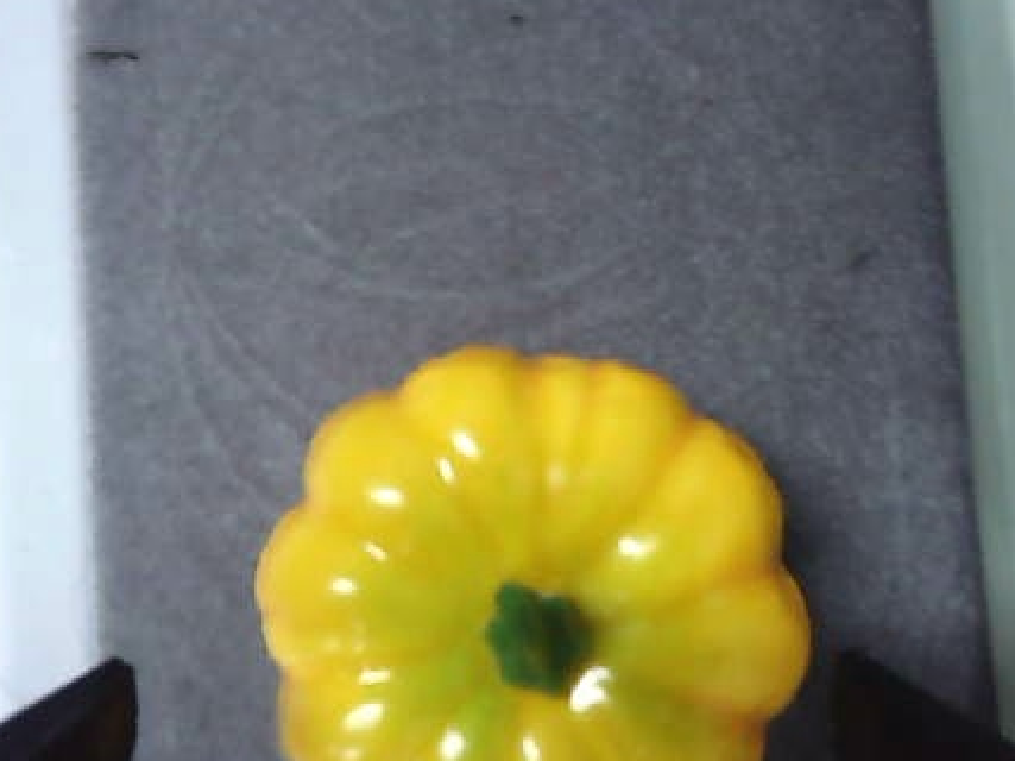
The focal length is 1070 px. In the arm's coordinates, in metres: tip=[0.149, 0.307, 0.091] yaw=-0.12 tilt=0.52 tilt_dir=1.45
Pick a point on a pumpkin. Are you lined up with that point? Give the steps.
Pumpkin: pixel (536, 629)
Going straight down, the gripper lands at: (491, 680)
Gap right in the image ≈ 0.005 m
Gap up in the image ≈ 0.007 m
Image right, in the arm's axes = (cos(yaw), sin(yaw)) = (cos(-0.12), sin(-0.12)) = (0.993, -0.120)
Image up, in the arm's axes = (-sin(yaw), cos(yaw)) = (0.120, 0.993)
Move = gap right * image right + gap up * image up = 0.005 * (0.993, -0.120) + 0.007 * (0.120, 0.993) = (0.006, 0.006) m
New position = tip + move = (0.149, 0.307) + (0.006, 0.006) = (0.155, 0.313) m
Length of the move = sqrt(0.006^2 + 0.006^2) = 0.008 m
Lined up (within 0.02 m)? 0.008 < 0.02, so yes
